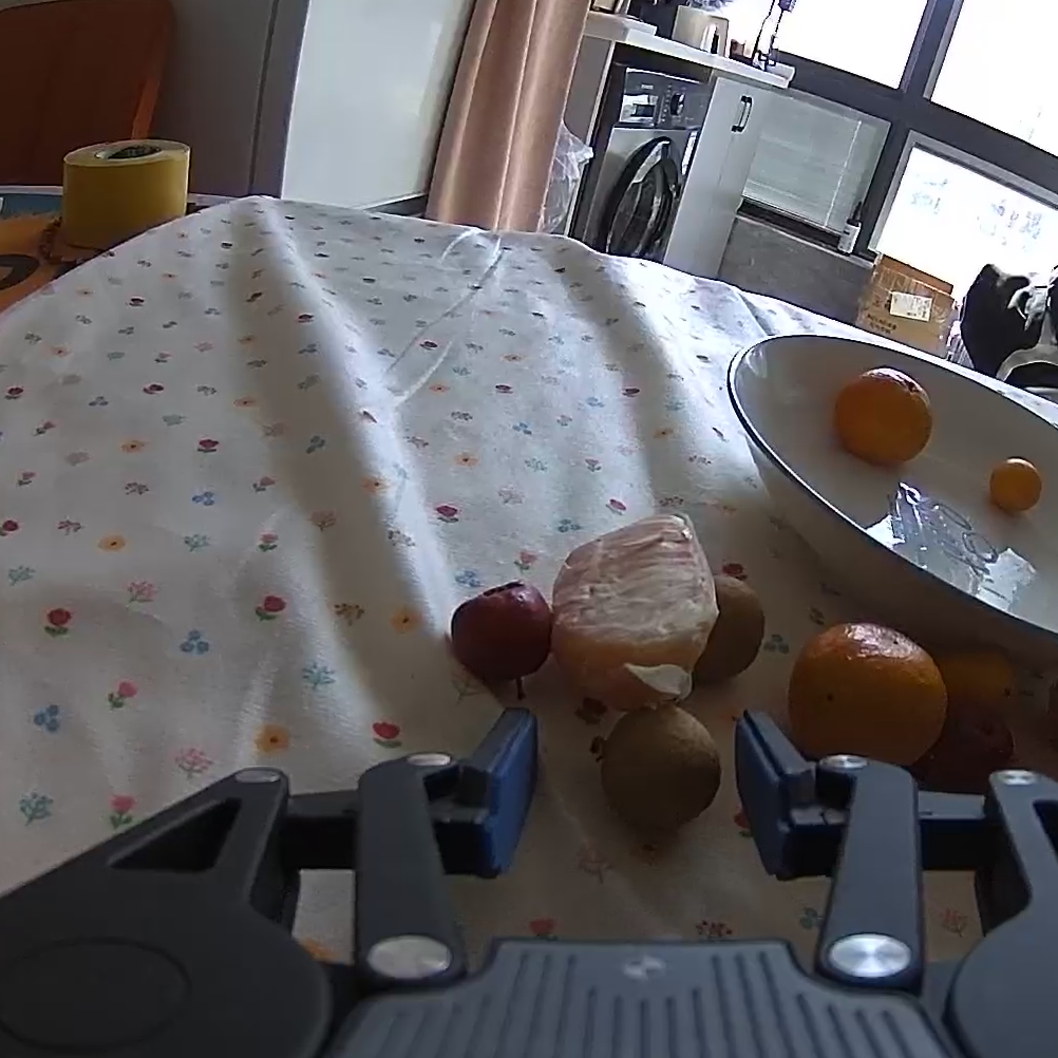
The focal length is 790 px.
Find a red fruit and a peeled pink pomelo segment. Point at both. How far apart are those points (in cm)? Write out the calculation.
Red fruit: at (498, 635), depth: about 16.9 cm
Peeled pink pomelo segment: at (634, 596), depth: about 17.6 cm
Difference in the image plane: about 3.1 cm
Depth difference = 17.6 - 16.9 = 0.7 cm
Distance = sqrt(difference in the image plane^2 + depth difference^2) = sqrt(3.1^2 + 0.7^2) = 3.2 cm
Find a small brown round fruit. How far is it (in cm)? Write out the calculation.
Location: (657, 758)
Opposite edges: (625, 714), (690, 819)
Size in pixels = sqrt((690 - 625)^2 + (819 - 714)^2) = 123 px
Real size: about 2.6 cm
Distance = focal length * real size / size in pixels = 790 * 2.6 / 123 = 16.7 cm
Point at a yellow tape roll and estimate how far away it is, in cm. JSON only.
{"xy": [123, 191], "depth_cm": 32.5}
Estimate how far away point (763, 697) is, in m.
0.200
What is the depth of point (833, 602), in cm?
23.7
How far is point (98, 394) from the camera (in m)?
0.221
